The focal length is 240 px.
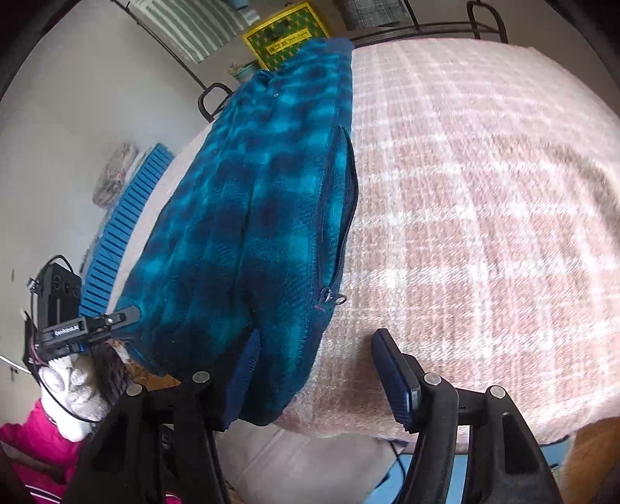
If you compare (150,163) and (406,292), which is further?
(150,163)

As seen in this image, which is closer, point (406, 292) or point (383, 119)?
point (406, 292)

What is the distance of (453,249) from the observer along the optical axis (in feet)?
0.420

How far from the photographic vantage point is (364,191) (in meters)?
0.176

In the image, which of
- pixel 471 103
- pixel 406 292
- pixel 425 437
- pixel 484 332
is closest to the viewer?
pixel 425 437

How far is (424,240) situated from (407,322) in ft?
0.177

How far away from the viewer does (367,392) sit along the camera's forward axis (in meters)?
0.117

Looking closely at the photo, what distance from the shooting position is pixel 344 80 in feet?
0.782

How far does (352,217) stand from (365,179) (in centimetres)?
4.0

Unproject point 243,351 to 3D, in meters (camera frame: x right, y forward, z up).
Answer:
(-0.029, 0.095, -0.036)

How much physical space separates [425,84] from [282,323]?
0.988 ft

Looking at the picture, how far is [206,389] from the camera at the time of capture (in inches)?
2.80

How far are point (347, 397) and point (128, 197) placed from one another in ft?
6.923

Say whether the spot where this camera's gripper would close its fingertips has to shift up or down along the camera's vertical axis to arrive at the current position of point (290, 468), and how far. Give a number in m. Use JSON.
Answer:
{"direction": "down", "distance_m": 0.288}

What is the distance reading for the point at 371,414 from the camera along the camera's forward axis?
0.110 meters

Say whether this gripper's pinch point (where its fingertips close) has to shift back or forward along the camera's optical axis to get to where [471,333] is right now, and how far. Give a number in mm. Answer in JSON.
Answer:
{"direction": "back", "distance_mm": 24}

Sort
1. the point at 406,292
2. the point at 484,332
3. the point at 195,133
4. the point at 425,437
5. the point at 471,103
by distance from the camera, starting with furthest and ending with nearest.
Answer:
1. the point at 195,133
2. the point at 471,103
3. the point at 406,292
4. the point at 484,332
5. the point at 425,437

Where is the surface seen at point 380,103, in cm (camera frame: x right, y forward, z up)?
(7.7, 21.4, 18.4)

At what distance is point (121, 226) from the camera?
1.413 m

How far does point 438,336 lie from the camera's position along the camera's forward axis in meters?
0.113

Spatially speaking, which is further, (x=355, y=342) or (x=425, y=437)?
(x=355, y=342)

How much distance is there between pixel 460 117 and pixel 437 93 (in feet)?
0.189

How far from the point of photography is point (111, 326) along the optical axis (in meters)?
0.190

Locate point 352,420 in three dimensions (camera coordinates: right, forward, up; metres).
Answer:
(0.023, 0.114, -0.086)

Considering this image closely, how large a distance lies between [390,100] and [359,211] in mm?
159

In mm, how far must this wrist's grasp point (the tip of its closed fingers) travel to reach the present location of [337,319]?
22

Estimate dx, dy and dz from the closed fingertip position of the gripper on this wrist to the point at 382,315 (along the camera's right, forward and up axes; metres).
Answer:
(0.040, 0.003, 0.008)
